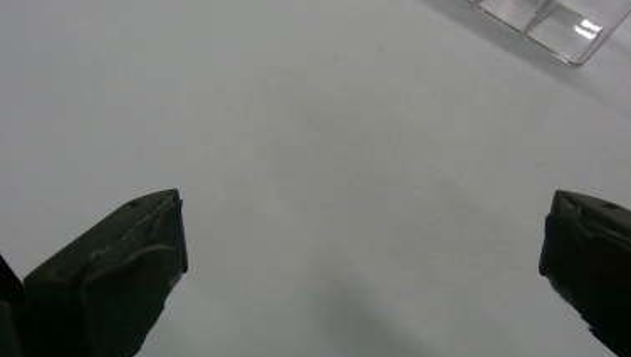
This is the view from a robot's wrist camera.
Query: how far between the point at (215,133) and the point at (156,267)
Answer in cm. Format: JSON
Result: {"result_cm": 12.8}
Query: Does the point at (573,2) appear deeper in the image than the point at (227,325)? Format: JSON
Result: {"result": true}
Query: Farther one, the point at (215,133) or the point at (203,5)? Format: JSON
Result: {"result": "point at (203,5)"}
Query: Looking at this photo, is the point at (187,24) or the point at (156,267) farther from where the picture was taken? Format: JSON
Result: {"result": "point at (187,24)"}
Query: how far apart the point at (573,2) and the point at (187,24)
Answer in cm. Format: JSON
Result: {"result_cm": 25.3}
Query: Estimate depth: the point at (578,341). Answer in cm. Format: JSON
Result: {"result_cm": 15.2}
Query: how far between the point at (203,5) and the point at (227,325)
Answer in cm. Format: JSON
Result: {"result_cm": 20.6}
